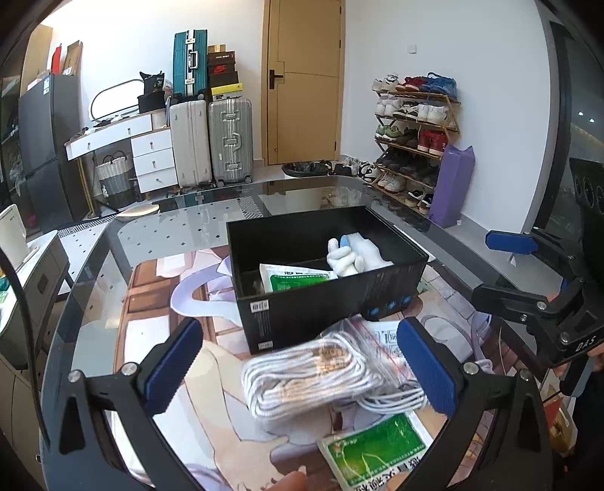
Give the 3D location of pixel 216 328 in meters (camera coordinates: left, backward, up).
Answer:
(0.085, -0.214, -0.078)

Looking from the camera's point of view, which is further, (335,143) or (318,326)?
(335,143)

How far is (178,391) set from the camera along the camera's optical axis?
0.151m

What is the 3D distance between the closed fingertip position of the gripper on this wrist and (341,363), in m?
0.063

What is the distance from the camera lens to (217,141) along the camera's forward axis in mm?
1610

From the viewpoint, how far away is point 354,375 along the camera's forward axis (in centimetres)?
14.4

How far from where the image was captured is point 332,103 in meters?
2.254

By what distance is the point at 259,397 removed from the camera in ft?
0.453

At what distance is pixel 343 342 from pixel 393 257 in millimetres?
123

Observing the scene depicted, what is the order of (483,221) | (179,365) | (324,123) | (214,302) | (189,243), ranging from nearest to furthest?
(179,365)
(214,302)
(189,243)
(483,221)
(324,123)

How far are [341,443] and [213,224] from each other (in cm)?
40.6

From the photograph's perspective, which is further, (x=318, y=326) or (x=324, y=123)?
(x=324, y=123)

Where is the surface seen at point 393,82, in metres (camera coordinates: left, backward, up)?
(-0.693, -1.303, 1.262)

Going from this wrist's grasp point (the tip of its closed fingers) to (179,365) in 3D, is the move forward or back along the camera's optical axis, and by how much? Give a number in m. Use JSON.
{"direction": "back", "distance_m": 0.050}

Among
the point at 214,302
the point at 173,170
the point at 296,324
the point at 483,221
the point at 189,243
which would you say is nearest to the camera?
the point at 296,324

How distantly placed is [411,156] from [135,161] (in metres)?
2.197

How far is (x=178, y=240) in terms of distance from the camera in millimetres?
378

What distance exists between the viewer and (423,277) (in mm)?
285

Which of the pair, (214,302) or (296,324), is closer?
(296,324)

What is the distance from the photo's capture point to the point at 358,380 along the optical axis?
14.2 cm

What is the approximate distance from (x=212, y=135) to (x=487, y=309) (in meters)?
1.925

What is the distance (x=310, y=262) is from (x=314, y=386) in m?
0.176

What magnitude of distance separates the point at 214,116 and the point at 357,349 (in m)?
1.865

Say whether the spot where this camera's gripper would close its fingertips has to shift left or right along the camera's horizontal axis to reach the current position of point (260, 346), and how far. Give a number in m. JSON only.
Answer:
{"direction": "left", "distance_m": 0.035}

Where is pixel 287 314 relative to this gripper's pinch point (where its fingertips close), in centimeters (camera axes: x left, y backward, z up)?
(1.0, -4.3, -1.4)

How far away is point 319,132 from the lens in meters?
2.412

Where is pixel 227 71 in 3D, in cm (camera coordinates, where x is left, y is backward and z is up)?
(60.5, -141.5, 148.1)
